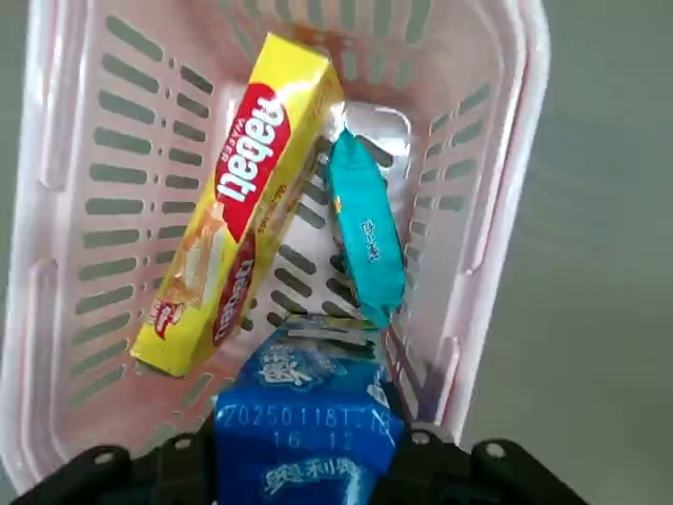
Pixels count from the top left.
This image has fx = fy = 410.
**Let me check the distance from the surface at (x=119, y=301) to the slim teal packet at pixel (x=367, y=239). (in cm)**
15.4 centimetres

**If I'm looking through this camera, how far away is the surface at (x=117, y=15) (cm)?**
18.2 centimetres

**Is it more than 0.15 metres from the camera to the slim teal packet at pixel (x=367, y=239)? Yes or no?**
yes

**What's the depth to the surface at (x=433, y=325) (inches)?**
7.7 inches

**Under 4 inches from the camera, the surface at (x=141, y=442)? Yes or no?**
no

